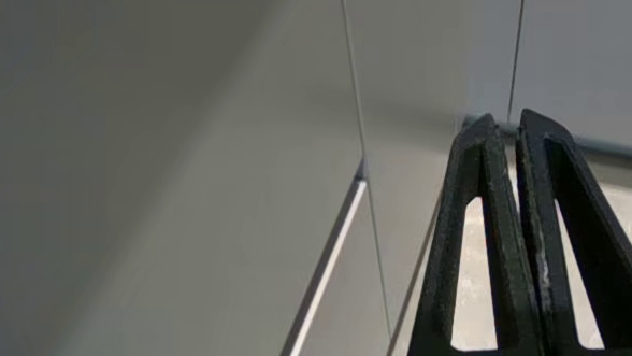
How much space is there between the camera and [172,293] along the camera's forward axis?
30.0cm

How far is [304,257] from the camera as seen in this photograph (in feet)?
1.471

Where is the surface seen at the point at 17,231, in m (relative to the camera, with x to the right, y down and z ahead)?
(-0.080, 0.015, 0.210)

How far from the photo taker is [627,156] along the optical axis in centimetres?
99.3

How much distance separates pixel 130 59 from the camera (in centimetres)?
24.0

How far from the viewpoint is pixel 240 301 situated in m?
0.367

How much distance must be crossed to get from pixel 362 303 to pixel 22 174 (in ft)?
1.498

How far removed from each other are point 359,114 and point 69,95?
0.974 ft

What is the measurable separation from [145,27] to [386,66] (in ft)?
0.998

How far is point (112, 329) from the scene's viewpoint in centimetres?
26.4

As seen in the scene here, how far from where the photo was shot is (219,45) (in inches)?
11.47

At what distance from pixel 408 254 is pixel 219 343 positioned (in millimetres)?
440

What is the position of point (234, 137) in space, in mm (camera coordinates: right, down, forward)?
(-35, -18, 323)

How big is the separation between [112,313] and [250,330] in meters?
0.140

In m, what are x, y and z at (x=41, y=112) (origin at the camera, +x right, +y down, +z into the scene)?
(-0.074, -0.018, 0.207)

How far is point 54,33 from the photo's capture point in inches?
8.05

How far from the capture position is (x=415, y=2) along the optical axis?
560 millimetres

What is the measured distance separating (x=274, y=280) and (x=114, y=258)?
6.37 inches
